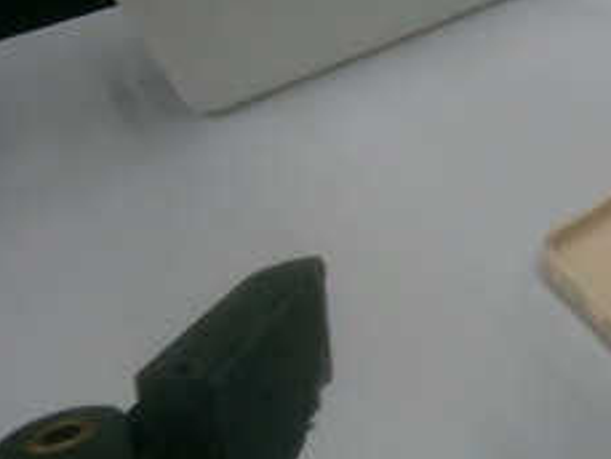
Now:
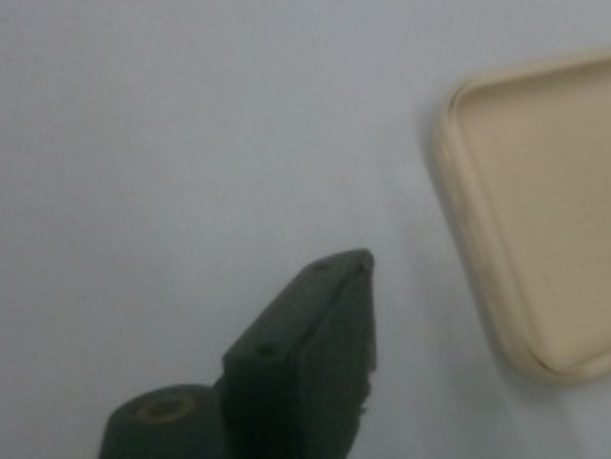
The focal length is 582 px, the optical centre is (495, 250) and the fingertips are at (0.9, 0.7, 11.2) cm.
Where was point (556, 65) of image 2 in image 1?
[602, 201]
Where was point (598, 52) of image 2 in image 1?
out of view
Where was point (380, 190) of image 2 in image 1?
[525, 311]
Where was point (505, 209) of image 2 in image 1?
[606, 291]
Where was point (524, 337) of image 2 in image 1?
out of view
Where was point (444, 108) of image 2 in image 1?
[545, 251]
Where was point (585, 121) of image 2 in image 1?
out of view
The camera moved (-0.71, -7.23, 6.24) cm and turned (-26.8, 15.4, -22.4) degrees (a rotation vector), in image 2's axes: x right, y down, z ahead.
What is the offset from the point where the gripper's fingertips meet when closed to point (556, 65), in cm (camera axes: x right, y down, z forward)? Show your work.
Match in image 1: (602, 201)
Lens distortion: small
Corrected for the turn = (602, 201) rotated by (26.8, -15.4, 22.4) degrees = (520, -76)
Shift in y = -76 - 65 = -141 px
Pixels from centre = -76 - 250 = -326 px
Depth = (focal length * move down - pixels from centre * move ahead) / shift = (582 * (-7.23) - (-326) * 6.24) / (-141) = (-4207.86 - (-2034.24)) / (-141) = -2173.62 / (-141) = 15.4 cm
Right of the camera = (x - centre x) * depth / focal length = (556 - 495) * 15.4 / 582 = 1.6 cm
Down from the camera = (y - centre y) * depth / focal length = (65 - 250) * 15.4 / 582 = -4.9 cm
From the fingertips = (right, down, depth) - fingertips = (1.6, -4.9, 15.4) - (0.9, 0.7, 11.2) = (0.7, -5.6, 4.2) cm
Between the fingers? no
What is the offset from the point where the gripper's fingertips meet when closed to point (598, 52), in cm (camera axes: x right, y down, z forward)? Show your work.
Match in image 1: out of view, so can't triangulate
Depth by eye ≈ 16.4 cm
Right of the camera = (x - centre x) * depth / focal length = (598 - 495) * 16.4 / 582 = 2.9 cm
Down from the camera = (y - centre y) * depth / focal length = (52 - 250) * 16.4 / 582 = -5.6 cm
From the fingertips = (right, down, depth) - fingertips = (2.9, -5.6, 16.4) - (0.9, 0.7, 11.2) = (2.0, -6.3, 5.2) cm
Between the fingers? no
